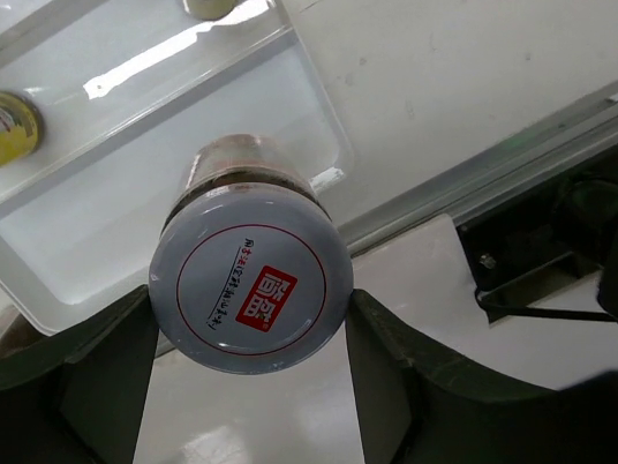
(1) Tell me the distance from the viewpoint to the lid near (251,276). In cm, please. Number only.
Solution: 13.0
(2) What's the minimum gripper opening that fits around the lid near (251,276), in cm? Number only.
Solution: 5.9
